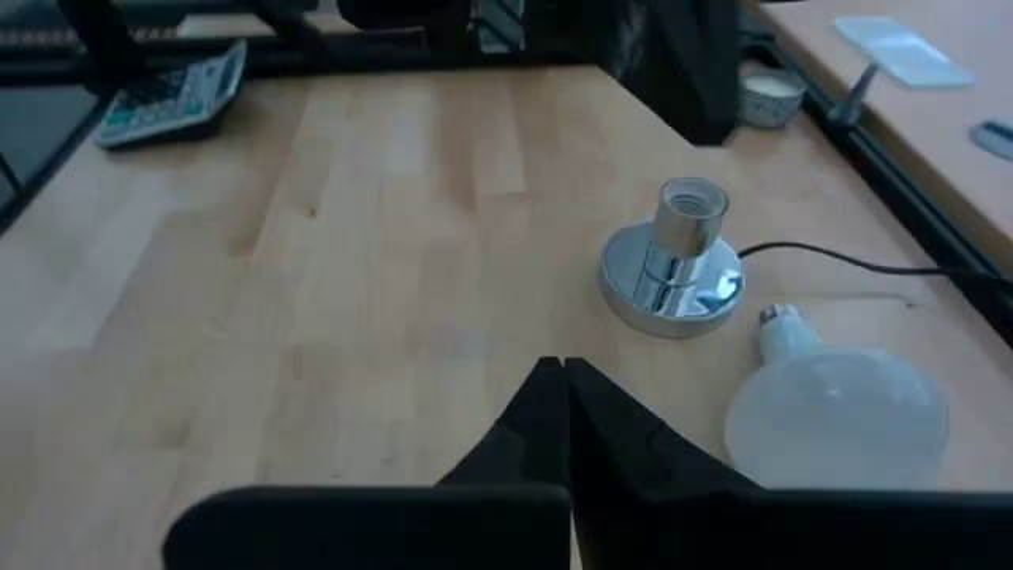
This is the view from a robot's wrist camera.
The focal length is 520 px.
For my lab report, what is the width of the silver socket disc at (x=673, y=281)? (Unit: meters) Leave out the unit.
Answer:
0.096
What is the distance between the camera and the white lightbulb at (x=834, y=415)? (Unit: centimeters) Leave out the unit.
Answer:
29.6
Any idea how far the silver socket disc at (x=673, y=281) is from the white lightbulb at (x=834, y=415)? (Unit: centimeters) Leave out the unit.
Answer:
12.0
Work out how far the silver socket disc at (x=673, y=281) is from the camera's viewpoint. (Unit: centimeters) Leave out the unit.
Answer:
33.7
